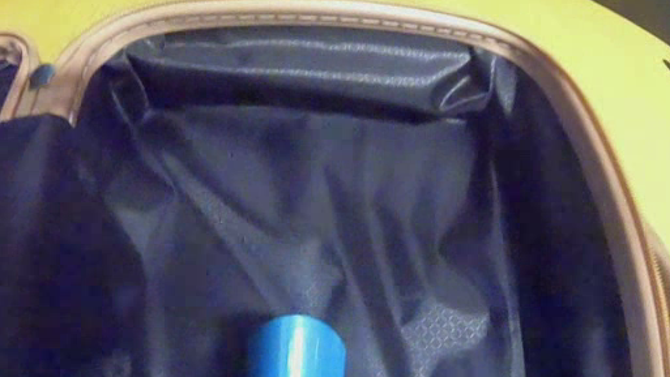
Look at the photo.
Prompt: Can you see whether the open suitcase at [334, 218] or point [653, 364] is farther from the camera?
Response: The open suitcase at [334, 218]

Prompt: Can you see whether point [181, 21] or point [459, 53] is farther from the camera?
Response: Point [459, 53]

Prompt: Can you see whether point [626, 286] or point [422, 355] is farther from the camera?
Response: Point [422, 355]

